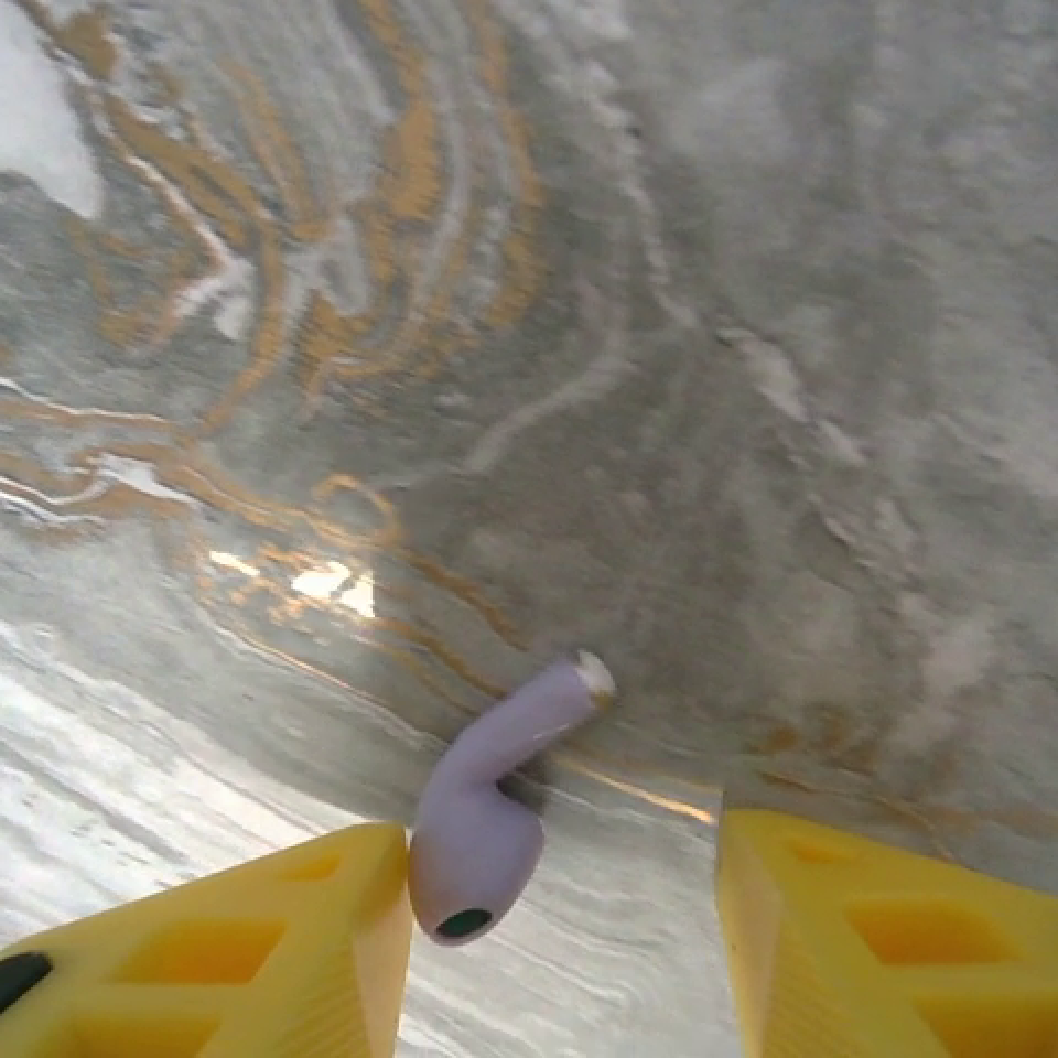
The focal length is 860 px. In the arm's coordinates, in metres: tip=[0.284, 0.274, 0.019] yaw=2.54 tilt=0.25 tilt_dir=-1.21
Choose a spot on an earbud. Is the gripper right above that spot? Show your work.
Earbud: pixel (474, 849)
Where the gripper would land: (570, 834)
Gap right in the picture ≈ -0.009 m
Gap up in the picture ≈ 0.002 m
Picture right, in the arm's axes = (cos(yaw), sin(yaw)) = (cos(2.54), sin(2.54)) = (-0.824, 0.566)
Picture up, in the arm's axes = (-sin(yaw), cos(yaw)) = (-0.566, -0.824)
Move = gap right × picture right + gap up × picture up = -0.009 × (-0.824, 0.566) + 0.002 × (-0.566, -0.824) = (0.006, -0.007) m
Target = tip + move = (0.284, 0.274) + (0.006, -0.007) = (0.290, 0.267) m
Distance to move = √(0.006² + (-0.007)²) = 0.009 m
Lined up (within 0.02 m)? 0.009 < 0.02, so yes
